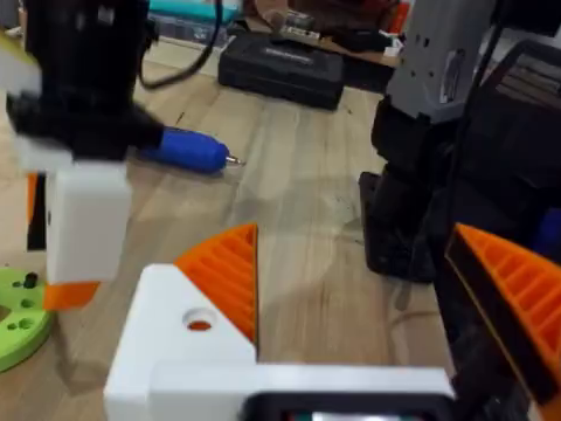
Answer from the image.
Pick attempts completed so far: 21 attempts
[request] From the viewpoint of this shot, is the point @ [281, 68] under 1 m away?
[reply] yes
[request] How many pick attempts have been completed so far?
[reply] 21 attempts
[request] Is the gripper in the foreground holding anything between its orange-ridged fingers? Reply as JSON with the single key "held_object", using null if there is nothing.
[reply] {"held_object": null}
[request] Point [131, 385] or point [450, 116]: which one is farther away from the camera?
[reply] point [450, 116]
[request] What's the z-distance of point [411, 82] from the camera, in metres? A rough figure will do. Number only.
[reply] 0.39
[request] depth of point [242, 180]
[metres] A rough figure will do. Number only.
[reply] 0.54
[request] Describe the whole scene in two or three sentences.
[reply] A light wooden tabletop holds a blue pen-shaped tool, a dark case and a green part with holes. White and orange gripper parts fill the foreground, and dark mechanical equipment stands at the left and right. More items are cluttered together at the back.
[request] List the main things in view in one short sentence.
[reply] In view are a wooden table, a blue pen-shaped tool, a dark case, a green part with holes, white and orange gripper parts, and dark mechanical equipment.
